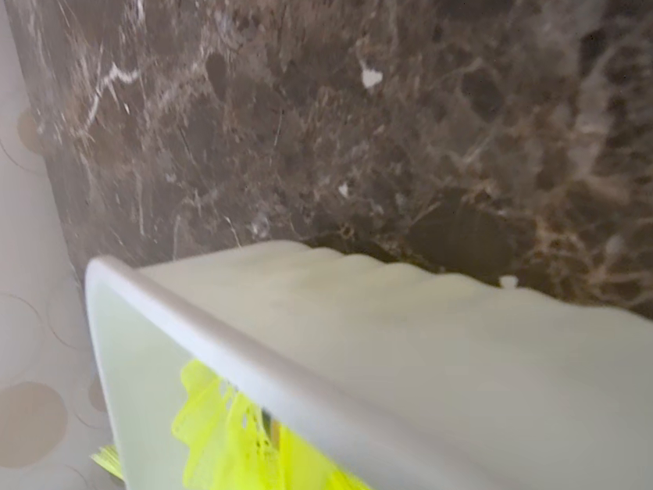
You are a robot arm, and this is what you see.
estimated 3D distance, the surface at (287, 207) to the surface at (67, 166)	380 mm
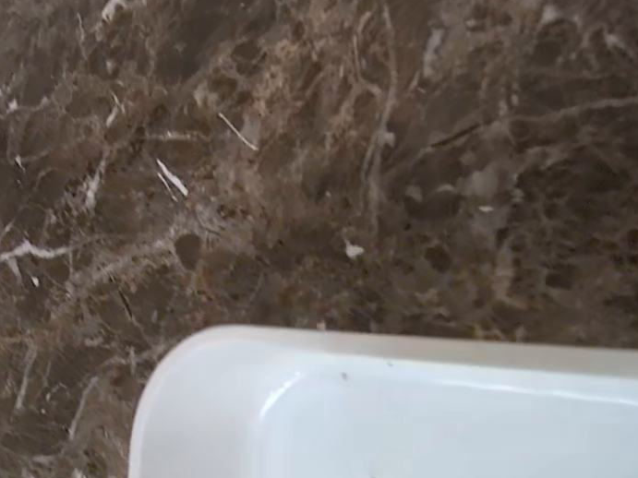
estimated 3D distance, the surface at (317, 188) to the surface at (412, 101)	47 mm
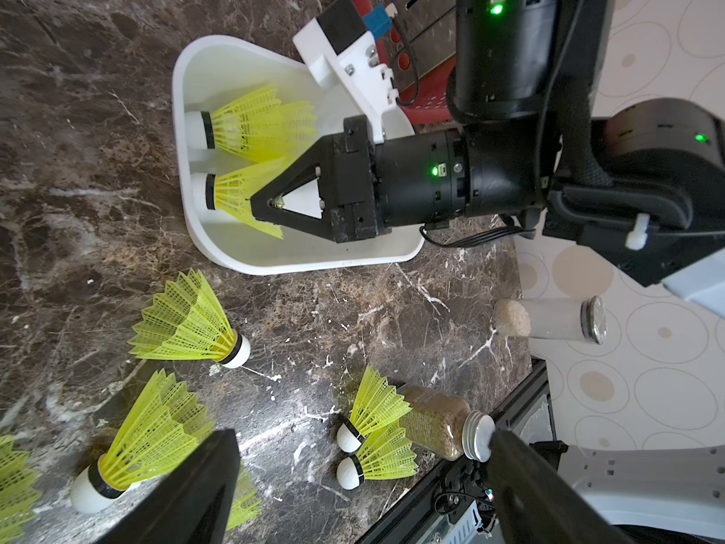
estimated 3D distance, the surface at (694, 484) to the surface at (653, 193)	311 mm
